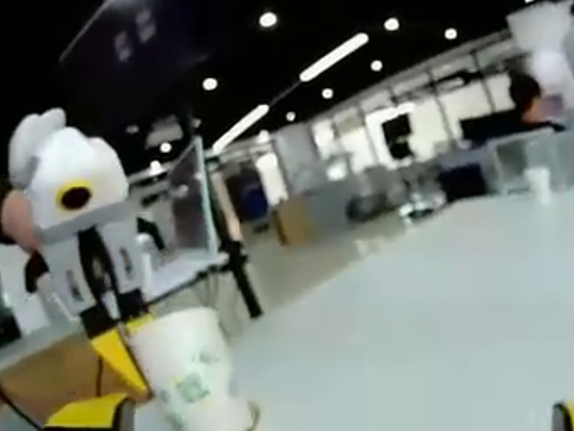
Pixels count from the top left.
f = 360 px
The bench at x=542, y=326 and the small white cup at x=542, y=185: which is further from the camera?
The small white cup is further away.
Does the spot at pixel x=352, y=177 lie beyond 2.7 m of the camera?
Yes.
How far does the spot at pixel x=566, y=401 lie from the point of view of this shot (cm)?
The spot at pixel x=566, y=401 sits about 20.3 cm away.
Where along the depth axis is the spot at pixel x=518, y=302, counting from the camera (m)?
About 0.395 m.
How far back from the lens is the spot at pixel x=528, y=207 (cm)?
The camera is 80.5 cm from the spot at pixel x=528, y=207.
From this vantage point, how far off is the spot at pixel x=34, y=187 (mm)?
Maybe 197 mm.
